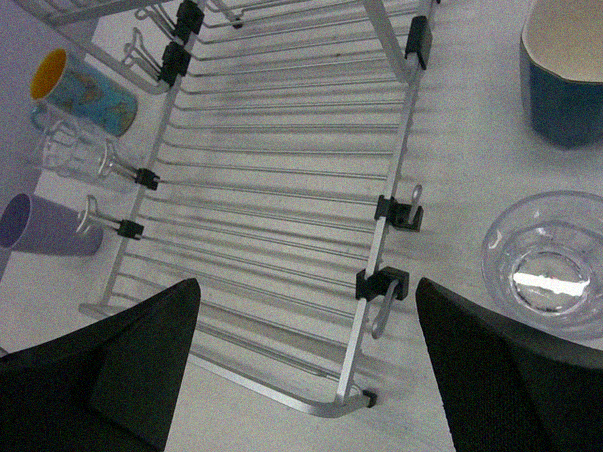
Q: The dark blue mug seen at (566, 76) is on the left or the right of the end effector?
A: Easy: right.
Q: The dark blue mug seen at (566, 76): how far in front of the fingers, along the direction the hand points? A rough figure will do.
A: 5 inches from the fingertips.
